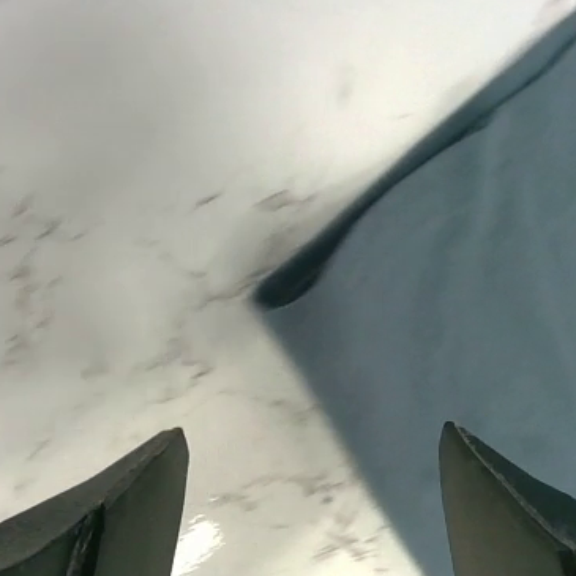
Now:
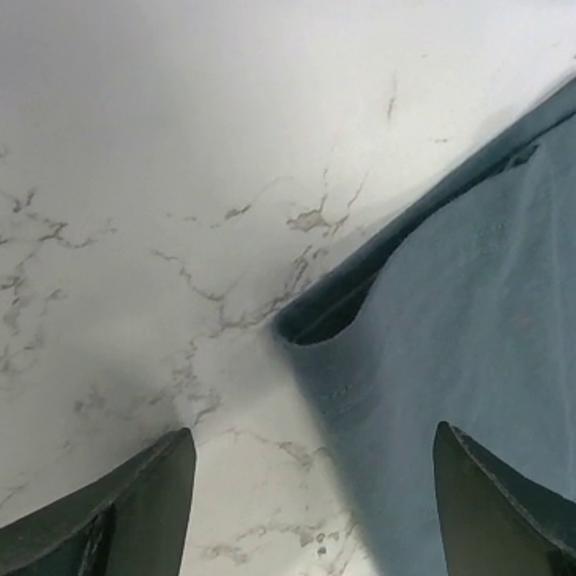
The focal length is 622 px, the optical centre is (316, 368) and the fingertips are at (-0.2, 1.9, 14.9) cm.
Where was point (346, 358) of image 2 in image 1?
[321, 324]
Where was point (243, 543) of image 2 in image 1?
[249, 492]
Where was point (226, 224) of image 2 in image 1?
[201, 210]
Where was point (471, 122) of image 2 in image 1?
[431, 96]
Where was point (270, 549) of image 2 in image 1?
[276, 498]
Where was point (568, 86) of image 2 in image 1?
[534, 49]
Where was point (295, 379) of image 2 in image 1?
[281, 344]
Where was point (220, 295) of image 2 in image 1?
[202, 272]
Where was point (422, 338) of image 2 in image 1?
[401, 300]
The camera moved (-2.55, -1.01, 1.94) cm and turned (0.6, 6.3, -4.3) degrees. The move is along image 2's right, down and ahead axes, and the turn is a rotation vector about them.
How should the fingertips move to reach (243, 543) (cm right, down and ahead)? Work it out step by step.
In image 1: (249, 492)
Lens distortion: small
Corrected for the turn = (249, 492) rotated by (-0.6, -6.3, 4.3) degrees = (169, 493)
Shift in x = 169 - 243 = -74 px
Pixels from centre = 169 - 316 = -147 px
Depth = (focal length * move right - pixels from centre * move ahead) / shift = (622 * (-2.55) - (-147) * 1.94) / (-74) = (-1586.1 - (-285.18)) / (-74) = -1300.92 / (-74) = 17.6 cm
Right of the camera = (x - centre x) * depth / focal length = (243 - 316) * 17.6 / 622 = -2.1 cm
Down from the camera = (y - centre y) * depth / focal length = (543 - 368) * 17.6 / 622 = 5.0 cm
Offset = (right, down, depth) - fingertips = (-2.1, 5.0, 17.6) - (-0.2, 1.9, 14.9) = (-1.9, 3.1, 2.7) cm
Would closing now pinch that exact spot? no
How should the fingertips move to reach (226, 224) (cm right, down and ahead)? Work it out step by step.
In image 1: (201, 210)
Lens distortion: small
Corrected for the turn = (201, 210) rotated by (-0.6, -6.3, 4.3) degrees = (141, 202)
Shift in x = 141 - 226 = -85 px
Pixels from centre = 141 - 316 = -175 px
Depth = (focal length * move right - pixels from centre * move ahead) / shift = (622 * (-2.55) - (-175) * 1.94) / (-85) = (-1586.1 - (-339.5)) / (-85) = -1246.6 / (-85) = 14.7 cm
Right of the camera = (x - centre x) * depth / focal length = (226 - 316) * 14.7 / 622 = -2.1 cm
Down from the camera = (y - centre y) * depth / focal length = (224 - 368) * 14.7 / 622 = -3.4 cm
Offset = (right, down, depth) - fingertips = (-2.1, -3.4, 14.7) - (-0.2, 1.9, 14.9) = (-1.9, -5.3, -0.2) cm
Would closing now pinch that exact spot? no
